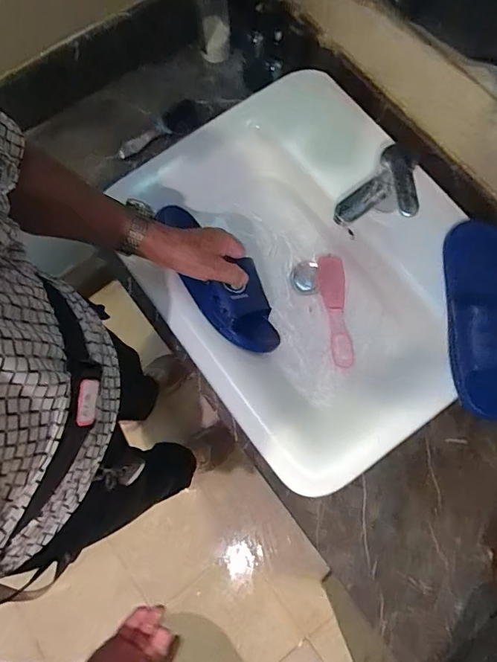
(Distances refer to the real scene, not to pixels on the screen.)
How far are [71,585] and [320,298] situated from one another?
3.929 feet

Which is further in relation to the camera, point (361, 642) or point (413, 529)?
point (361, 642)

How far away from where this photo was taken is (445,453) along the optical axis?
2.109ft

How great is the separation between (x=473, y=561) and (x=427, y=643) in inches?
4.95

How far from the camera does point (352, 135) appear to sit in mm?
670

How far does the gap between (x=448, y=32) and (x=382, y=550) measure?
0.672m

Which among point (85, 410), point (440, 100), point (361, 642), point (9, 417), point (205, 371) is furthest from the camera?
point (361, 642)

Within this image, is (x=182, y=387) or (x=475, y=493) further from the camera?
(x=182, y=387)

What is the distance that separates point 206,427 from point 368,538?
73.6 cm

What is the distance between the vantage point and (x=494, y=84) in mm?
525

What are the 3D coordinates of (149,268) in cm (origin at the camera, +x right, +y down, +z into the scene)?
(-13.4, -8.5, 59.6)

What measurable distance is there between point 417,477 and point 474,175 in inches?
17.51

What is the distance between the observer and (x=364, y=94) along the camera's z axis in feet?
2.223

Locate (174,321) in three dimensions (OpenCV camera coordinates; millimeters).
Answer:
(-102, -13, 603)

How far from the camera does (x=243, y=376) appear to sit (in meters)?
0.652

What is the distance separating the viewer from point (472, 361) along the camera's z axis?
0.530 meters

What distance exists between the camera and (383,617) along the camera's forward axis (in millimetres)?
584

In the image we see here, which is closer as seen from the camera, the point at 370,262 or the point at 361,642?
the point at 370,262

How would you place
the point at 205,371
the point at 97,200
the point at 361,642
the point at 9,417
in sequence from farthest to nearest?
the point at 361,642
the point at 205,371
the point at 97,200
the point at 9,417

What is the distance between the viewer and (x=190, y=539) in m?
1.297

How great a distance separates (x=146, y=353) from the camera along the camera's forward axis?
1.337 meters

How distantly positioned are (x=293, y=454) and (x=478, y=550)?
29.3 centimetres

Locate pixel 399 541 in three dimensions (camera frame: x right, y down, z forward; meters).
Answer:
(0.215, 0.301, 0.625)
